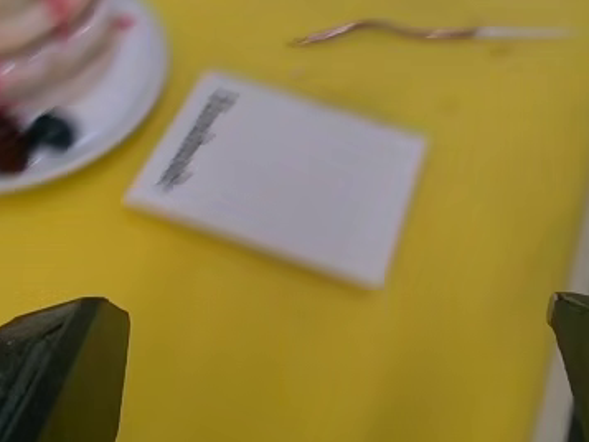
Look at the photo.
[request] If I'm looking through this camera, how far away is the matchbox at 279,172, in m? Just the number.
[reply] 0.223
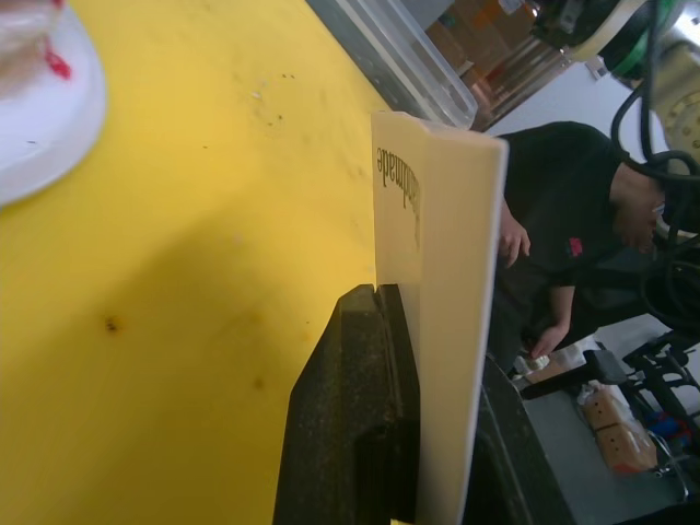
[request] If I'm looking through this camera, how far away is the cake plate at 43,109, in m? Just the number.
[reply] 0.110
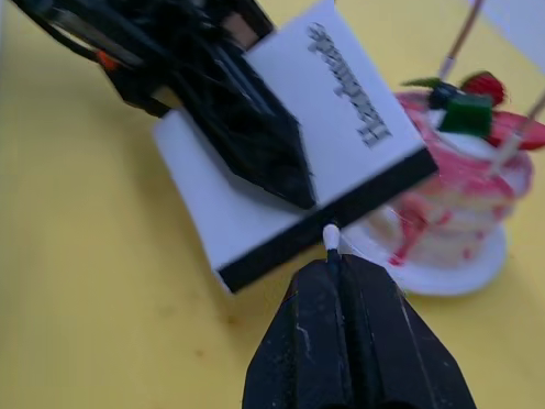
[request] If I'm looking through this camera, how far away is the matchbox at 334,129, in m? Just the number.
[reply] 0.139
